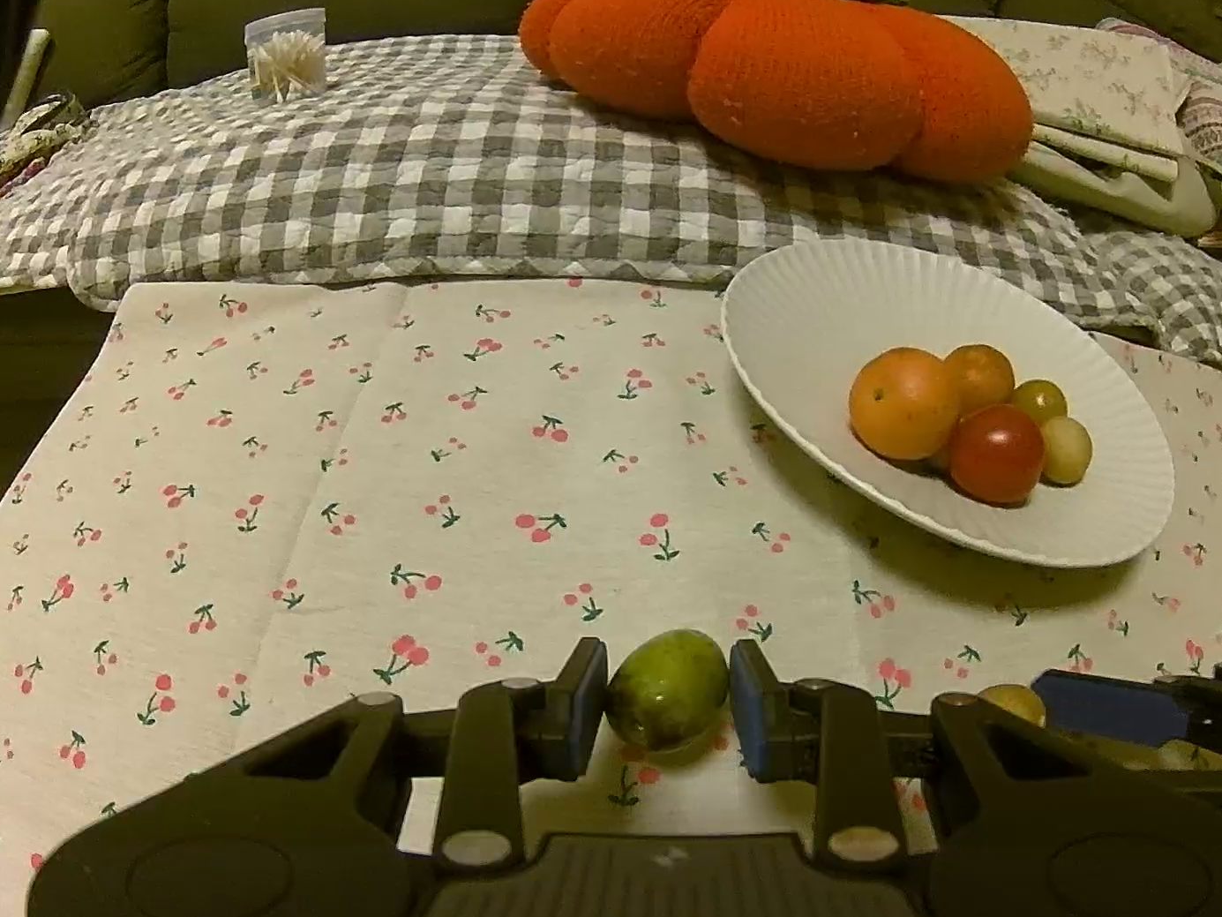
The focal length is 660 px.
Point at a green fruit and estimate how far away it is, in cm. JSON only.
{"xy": [670, 685], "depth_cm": 13.9}
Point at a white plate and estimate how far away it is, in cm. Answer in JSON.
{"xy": [812, 311], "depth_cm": 29.3}
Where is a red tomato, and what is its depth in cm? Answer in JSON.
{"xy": [998, 446], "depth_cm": 21.6}
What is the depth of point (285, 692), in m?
0.17
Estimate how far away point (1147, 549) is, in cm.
24.5
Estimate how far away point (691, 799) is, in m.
0.16
